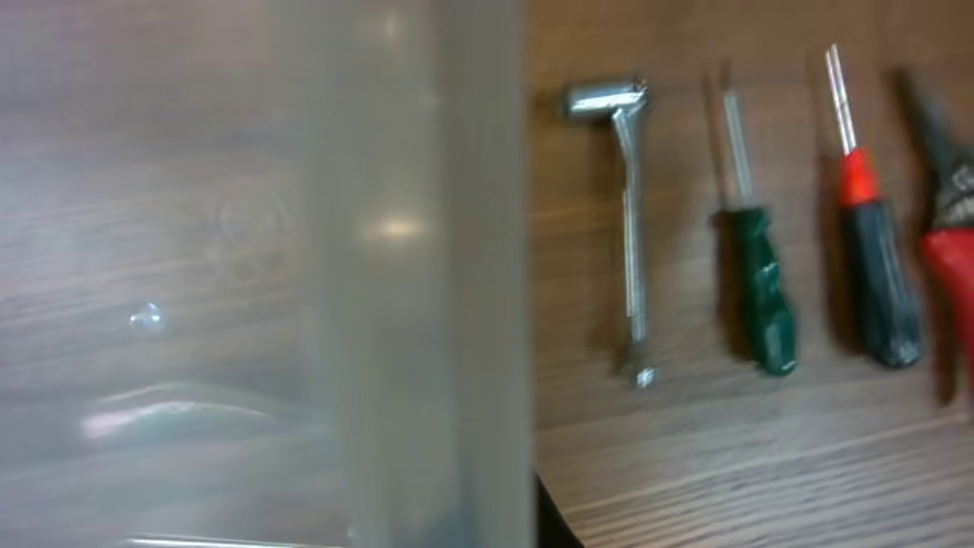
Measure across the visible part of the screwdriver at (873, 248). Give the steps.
Real span ≈ 14.7 cm
Opposite edges: (833, 46), (897, 368)
Apparent span = √((897 - 833)² + (368 - 46)²) = 328 px
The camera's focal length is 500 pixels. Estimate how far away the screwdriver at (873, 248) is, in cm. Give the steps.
Distance from the camera = focal length · real span / apparent span = 500 · 14.7 / 328 = 22.4 cm
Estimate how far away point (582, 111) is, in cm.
19.9
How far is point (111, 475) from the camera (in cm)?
18.5
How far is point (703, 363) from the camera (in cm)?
21.8
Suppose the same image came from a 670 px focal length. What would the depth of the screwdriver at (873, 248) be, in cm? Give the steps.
Distance from the camera = focal length · real span / apparent span = 670 · 14.7 / 328 = 30.0 cm
